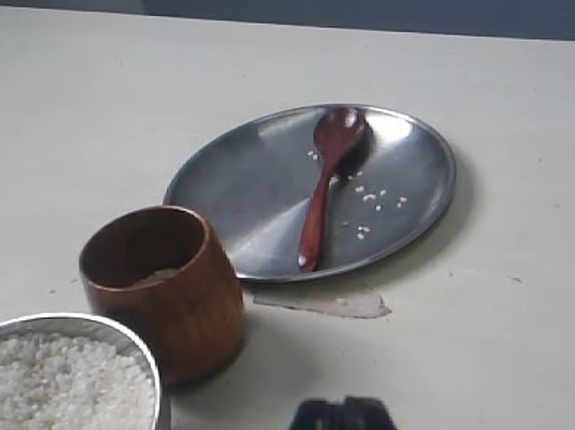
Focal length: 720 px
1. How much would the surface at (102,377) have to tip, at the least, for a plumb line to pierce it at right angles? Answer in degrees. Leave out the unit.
27
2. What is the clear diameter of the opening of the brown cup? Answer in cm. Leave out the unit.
6
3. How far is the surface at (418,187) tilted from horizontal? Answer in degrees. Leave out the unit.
17
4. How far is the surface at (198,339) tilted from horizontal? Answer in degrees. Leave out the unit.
89
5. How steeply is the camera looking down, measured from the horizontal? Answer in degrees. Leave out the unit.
36
